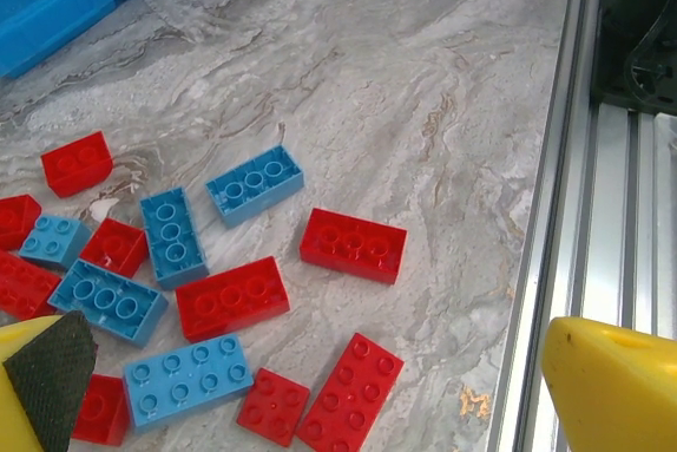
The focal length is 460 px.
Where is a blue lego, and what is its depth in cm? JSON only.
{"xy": [269, 177], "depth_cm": 32.8}
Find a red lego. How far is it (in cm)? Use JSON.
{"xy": [344, 410], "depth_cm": 24.6}
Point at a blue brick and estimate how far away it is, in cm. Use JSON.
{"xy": [194, 378], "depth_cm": 24.7}
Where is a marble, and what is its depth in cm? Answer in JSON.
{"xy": [372, 30], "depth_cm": 44.6}
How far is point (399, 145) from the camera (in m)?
0.367
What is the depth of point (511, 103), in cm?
38.7
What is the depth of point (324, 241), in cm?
30.1
